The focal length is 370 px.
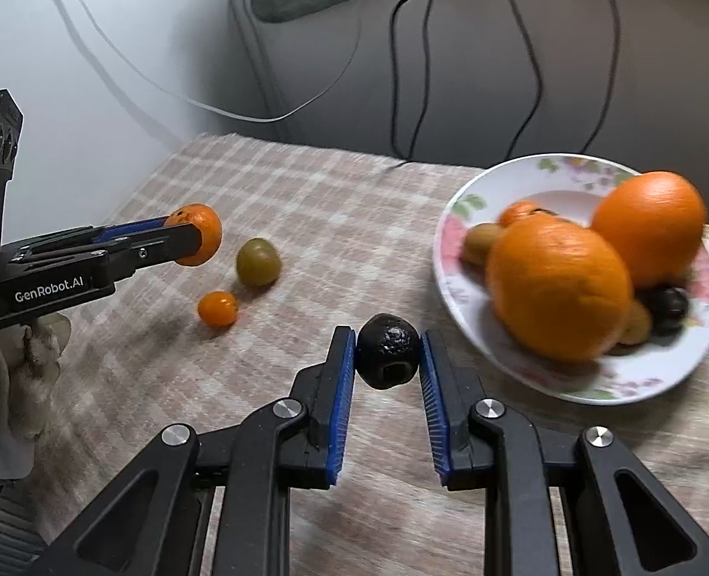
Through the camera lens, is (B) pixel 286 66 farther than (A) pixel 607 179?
Yes

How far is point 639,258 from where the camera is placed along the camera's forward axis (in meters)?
0.14

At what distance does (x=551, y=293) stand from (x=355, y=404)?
0.11 metres

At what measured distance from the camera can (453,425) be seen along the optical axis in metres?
0.08

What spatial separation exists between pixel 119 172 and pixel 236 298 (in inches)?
11.45

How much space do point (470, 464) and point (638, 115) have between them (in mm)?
386

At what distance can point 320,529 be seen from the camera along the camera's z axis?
0.486 ft

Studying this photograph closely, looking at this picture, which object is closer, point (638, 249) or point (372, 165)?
point (638, 249)

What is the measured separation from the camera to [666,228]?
127 millimetres

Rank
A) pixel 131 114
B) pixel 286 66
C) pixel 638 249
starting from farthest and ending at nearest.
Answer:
pixel 286 66, pixel 131 114, pixel 638 249

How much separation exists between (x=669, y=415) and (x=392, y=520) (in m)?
0.15

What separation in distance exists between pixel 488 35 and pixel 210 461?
1.320 ft

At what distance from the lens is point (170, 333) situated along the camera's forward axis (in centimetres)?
24.5

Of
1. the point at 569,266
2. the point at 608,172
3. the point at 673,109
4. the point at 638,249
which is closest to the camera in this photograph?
the point at 569,266

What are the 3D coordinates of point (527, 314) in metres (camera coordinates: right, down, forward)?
(0.068, 0.012, 0.133)

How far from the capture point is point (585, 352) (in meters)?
0.13

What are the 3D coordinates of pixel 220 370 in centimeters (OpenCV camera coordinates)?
(-8.5, 5.4, 21.8)

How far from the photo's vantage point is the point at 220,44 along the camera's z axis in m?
0.42

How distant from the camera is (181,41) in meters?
0.37

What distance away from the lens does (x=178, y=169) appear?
15.75 inches

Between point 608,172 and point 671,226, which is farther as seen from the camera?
point 608,172

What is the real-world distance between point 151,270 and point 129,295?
0.03 m

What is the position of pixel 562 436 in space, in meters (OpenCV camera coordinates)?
(0.047, 0.036, 0.070)
